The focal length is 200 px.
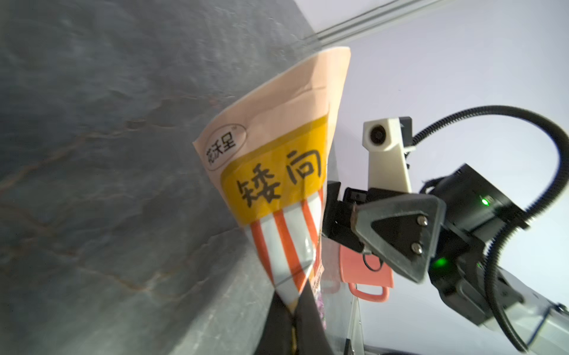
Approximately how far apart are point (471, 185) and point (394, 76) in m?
0.453

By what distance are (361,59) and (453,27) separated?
21.2 centimetres

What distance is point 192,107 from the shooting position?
14.0cm

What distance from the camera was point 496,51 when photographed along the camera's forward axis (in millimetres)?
464

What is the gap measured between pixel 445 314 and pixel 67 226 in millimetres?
880

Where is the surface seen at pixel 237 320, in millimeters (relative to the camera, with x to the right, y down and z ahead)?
(-40, 110, 161)

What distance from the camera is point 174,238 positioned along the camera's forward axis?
0.119 meters

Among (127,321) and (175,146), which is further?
(175,146)

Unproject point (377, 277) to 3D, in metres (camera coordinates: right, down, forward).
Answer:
(0.210, 0.223, 0.465)

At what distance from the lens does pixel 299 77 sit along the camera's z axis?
69 millimetres

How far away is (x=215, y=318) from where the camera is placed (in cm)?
14.1

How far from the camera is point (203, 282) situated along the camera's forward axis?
0.135 metres

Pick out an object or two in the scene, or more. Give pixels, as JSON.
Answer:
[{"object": "packet", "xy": [277, 184]}]

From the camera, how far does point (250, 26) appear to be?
223 millimetres

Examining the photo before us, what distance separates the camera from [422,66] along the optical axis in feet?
1.696

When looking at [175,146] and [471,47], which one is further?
[471,47]

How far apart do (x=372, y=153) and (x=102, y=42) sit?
20.0cm
